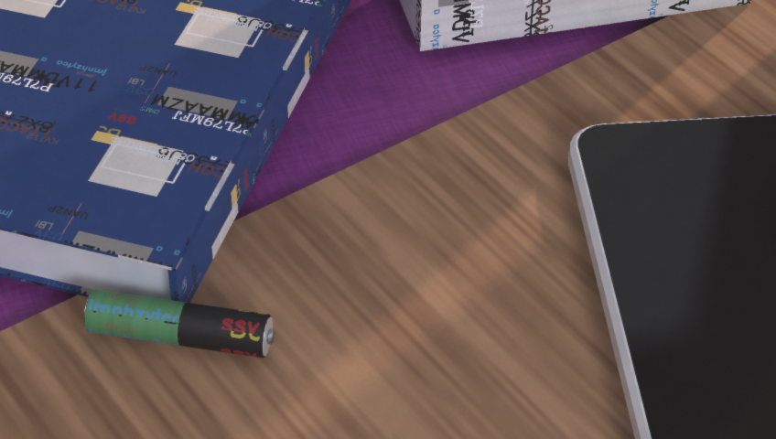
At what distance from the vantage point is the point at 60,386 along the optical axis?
1.351 feet

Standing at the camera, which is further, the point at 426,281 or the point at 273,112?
the point at 273,112

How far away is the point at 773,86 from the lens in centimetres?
49.3

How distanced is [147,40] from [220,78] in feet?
0.085

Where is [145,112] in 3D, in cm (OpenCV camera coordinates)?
(-6.3, -2.8, 45.5)

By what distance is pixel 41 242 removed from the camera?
1.400 ft

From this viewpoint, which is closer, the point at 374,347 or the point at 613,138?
the point at 374,347

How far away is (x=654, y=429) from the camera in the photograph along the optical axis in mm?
394

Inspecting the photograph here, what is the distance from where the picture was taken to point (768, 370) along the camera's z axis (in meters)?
0.407

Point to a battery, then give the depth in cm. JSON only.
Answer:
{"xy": [178, 323], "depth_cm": 41.4}

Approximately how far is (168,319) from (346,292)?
4.7 cm

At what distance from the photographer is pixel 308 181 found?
1.534ft

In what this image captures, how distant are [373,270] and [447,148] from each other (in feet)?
0.164

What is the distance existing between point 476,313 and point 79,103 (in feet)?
0.389

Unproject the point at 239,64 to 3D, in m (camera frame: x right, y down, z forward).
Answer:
(-0.040, -0.042, 0.470)

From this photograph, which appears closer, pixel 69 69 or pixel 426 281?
pixel 426 281

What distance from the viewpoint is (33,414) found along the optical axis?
1.331ft

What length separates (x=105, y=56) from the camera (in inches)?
18.56
